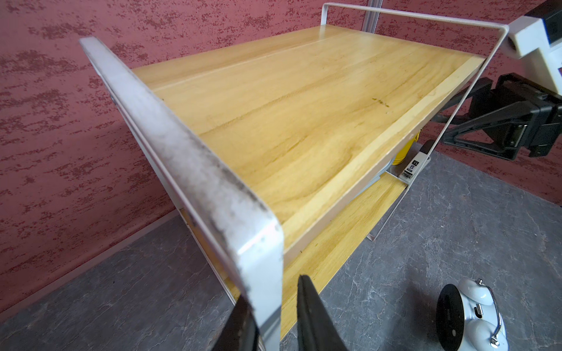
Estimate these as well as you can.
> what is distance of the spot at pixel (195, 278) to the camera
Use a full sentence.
The spot at pixel (195, 278) lies at roughly 372 millimeters from the camera.
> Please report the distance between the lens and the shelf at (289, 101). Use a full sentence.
Looking through the camera, the shelf at (289, 101) is about 133 millimeters away.
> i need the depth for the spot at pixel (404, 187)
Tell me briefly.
The spot at pixel (404, 187) sits 313 millimeters from the camera.
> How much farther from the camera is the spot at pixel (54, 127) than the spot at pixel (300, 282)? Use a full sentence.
In this image, the spot at pixel (54, 127) is behind the spot at pixel (300, 282) by roughly 191 millimeters.
